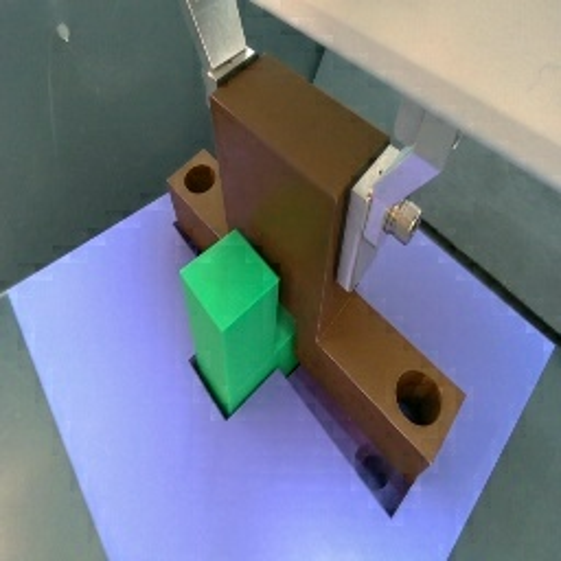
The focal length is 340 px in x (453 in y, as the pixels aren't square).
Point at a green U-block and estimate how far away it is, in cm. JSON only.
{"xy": [239, 329], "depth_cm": 14.0}
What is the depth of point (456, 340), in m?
0.197
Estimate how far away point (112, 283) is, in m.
0.206
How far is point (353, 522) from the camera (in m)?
0.148
